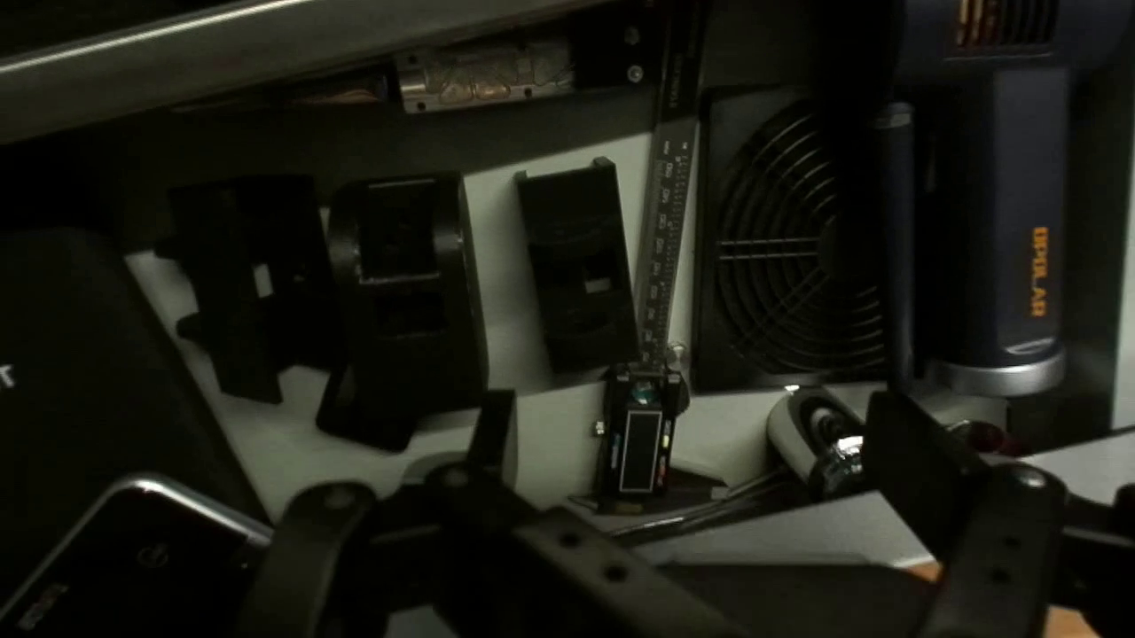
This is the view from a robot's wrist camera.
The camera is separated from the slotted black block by 23.9cm.
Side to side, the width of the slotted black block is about 3.5cm.
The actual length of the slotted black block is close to 7.4cm.
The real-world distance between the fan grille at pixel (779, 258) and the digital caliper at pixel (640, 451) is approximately 10.2cm.
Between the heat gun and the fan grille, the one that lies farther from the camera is the fan grille.
